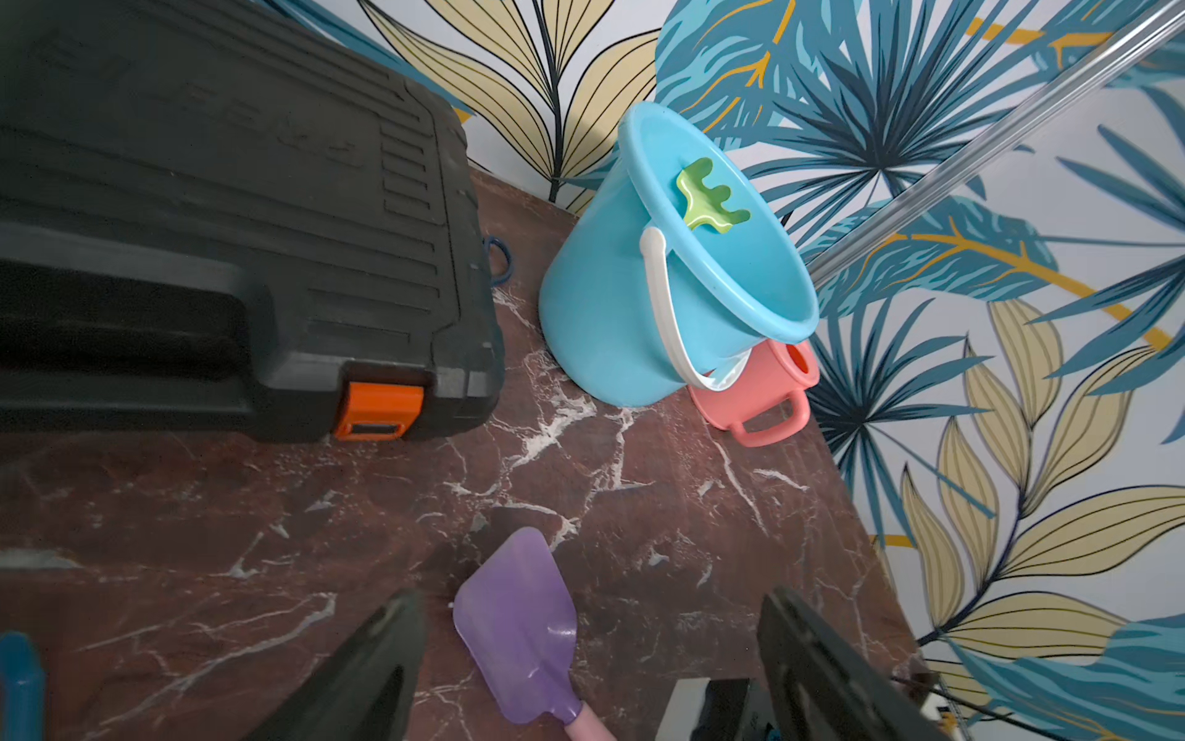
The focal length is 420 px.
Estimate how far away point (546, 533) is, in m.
0.308
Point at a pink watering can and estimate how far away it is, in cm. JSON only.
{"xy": [779, 374], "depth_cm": 44.1}
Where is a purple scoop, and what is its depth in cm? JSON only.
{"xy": [512, 606], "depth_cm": 24.6}
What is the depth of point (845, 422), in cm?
74.2
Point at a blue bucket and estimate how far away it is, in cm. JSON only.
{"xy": [734, 286], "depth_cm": 25.9}
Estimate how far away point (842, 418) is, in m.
0.745
